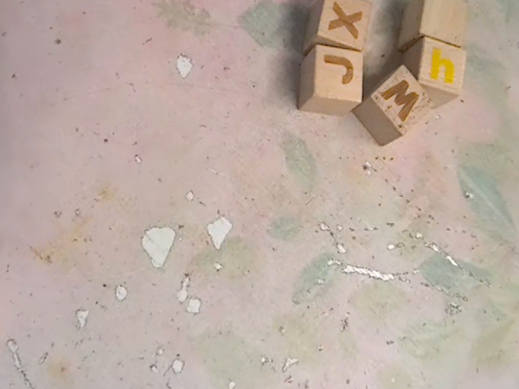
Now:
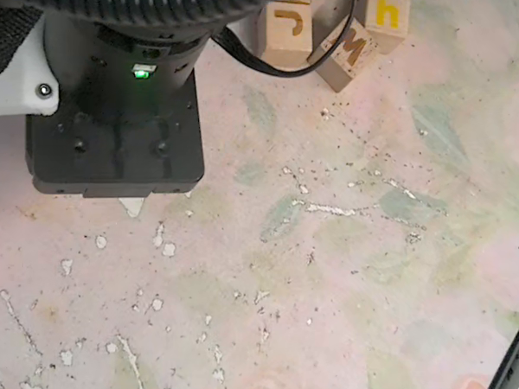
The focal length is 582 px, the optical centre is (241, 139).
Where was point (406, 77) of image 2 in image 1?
[453, 134]
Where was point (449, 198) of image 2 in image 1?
[493, 268]
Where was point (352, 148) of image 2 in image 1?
[394, 207]
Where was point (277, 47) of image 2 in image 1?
[324, 95]
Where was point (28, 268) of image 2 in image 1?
[40, 317]
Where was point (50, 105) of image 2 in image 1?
moved
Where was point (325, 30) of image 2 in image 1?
[375, 80]
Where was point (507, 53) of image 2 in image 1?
out of view
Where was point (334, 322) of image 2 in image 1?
out of view
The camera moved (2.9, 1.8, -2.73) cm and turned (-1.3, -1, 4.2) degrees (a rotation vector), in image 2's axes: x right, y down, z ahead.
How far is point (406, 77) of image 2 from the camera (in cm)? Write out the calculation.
Match in image 1: (453, 134)
Lens distortion: small
With the camera's turn undone = (453, 134) rotated by (1.3, 1, -4.2) degrees = (463, 105)
Shift in x = 463 − 406 = 57 px
Pixels from centre = 463 − 241 = 222 px
Depth = (focal length × move right − pixels from centre × move ahead) / shift = (582 × 2.9 − 222 × (-2.73)) / 57 = (1687.8 − (-606.06)) / 57 = 2293.86 / 57 = 40.2 cm
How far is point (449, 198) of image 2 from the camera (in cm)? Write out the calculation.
Match in image 1: (493, 268)
Lens distortion: small, but non-square pixels can throw off triangulation
Depth ≈ 38.6 cm
